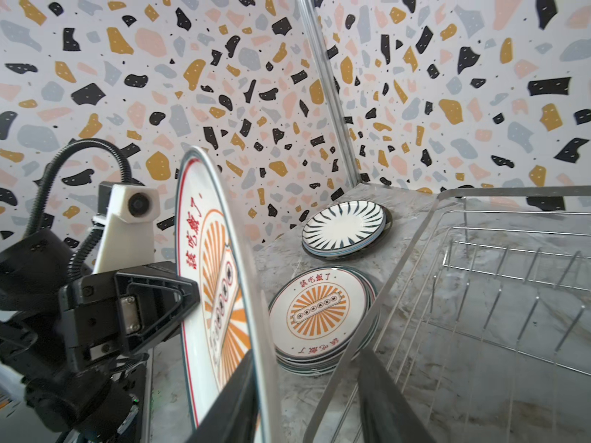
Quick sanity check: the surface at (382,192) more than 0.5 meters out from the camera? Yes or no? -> yes
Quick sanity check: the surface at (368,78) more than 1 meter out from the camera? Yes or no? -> no
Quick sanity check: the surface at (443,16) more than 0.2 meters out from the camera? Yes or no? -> yes
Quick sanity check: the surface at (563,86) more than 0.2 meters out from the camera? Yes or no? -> yes
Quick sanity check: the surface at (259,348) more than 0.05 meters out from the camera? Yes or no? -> yes
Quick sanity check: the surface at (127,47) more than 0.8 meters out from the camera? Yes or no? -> no
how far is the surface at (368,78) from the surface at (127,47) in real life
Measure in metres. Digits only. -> 0.580
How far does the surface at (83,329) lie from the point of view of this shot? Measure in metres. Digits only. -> 0.202
